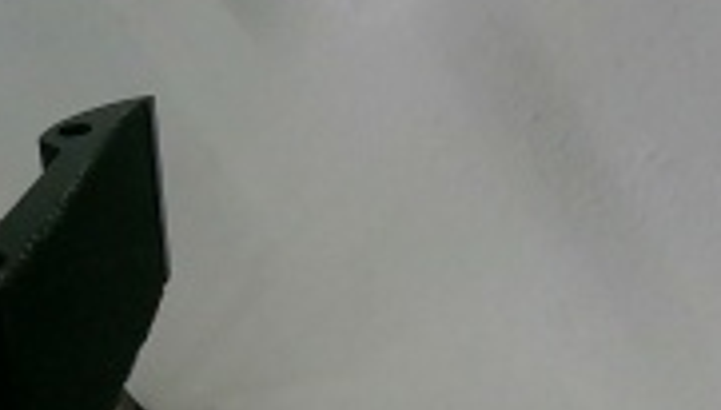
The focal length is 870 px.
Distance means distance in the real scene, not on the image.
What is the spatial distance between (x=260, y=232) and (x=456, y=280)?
0.067m

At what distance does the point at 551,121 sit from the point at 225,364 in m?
0.137

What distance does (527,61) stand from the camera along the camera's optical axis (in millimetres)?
271

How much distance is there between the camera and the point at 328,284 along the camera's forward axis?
29.4 centimetres

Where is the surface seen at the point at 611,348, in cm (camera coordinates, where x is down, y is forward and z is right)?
(4.8, 29.9, 8.5)

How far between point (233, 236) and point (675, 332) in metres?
0.152

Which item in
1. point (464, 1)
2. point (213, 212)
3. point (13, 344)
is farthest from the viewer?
point (213, 212)

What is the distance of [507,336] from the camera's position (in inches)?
11.75

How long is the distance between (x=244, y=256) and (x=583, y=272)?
0.369 ft

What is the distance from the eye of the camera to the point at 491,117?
27.7cm

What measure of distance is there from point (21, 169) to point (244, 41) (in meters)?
0.085

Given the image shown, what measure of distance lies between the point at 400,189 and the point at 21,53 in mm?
129

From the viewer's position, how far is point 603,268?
291 mm

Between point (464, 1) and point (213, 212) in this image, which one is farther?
point (213, 212)

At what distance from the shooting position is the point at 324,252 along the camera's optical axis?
0.291m

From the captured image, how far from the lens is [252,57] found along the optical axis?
0.271 meters

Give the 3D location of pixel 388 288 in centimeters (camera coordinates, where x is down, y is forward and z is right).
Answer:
(2.7, 29.4, 0.9)

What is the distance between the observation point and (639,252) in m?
0.290

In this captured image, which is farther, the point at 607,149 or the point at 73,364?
the point at 607,149

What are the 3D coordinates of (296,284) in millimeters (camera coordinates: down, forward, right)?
(26, 294, -21)

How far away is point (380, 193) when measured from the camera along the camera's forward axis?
284mm

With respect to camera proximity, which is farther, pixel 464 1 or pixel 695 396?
pixel 695 396

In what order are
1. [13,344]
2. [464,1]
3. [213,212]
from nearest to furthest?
1. [13,344]
2. [464,1]
3. [213,212]
